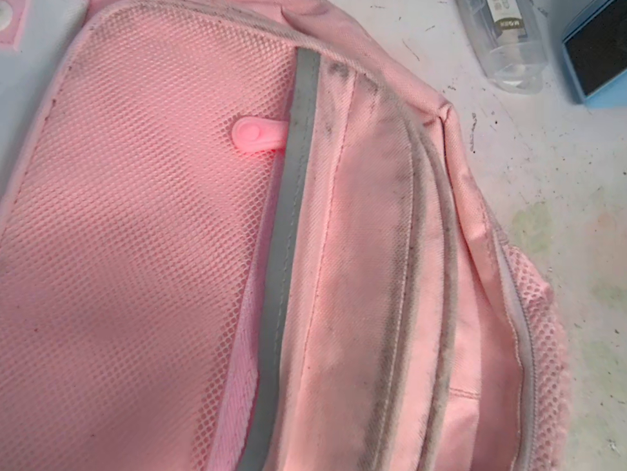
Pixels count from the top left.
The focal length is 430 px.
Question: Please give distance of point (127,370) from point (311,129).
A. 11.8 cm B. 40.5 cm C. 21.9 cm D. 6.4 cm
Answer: A

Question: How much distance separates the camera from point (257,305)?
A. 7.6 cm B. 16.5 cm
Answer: B

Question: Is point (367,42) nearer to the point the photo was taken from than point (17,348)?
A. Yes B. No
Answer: B

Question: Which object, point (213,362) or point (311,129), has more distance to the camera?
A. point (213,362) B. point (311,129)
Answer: B

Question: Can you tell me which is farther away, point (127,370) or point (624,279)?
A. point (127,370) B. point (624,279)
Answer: B

